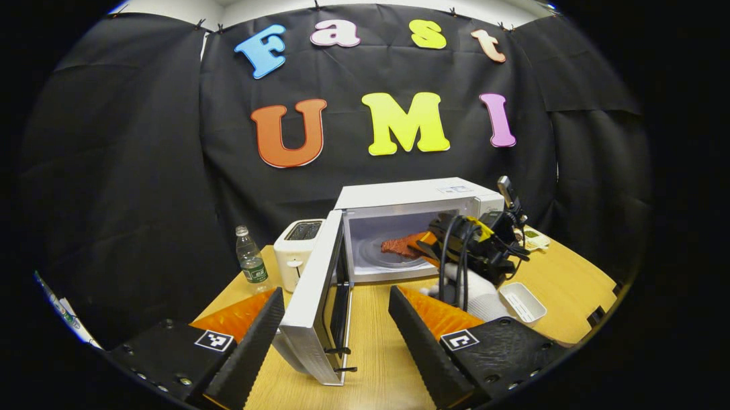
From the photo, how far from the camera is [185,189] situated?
563mm

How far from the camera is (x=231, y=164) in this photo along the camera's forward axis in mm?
684

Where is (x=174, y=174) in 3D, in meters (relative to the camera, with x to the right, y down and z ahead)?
(-0.650, -0.114, 0.517)

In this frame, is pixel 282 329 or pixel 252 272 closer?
pixel 282 329

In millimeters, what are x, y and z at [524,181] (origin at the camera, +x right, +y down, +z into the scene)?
(758, -112, 799)

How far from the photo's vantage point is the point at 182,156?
0.540 m

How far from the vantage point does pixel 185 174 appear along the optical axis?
0.562 m

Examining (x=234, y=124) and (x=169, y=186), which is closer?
(x=169, y=186)

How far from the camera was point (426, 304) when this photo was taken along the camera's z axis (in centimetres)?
12.0

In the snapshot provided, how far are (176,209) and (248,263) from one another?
0.426 metres

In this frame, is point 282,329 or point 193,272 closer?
point 282,329

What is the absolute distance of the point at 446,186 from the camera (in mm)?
550

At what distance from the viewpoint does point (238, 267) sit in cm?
78.9

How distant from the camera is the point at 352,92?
728 mm

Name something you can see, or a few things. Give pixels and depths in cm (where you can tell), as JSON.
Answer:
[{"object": "swung-out door", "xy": [317, 301], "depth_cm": 16.6}, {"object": "counter", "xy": [377, 368]}]

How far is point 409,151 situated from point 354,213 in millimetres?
501

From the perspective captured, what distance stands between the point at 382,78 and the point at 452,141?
1.354ft

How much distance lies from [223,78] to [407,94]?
2.542ft
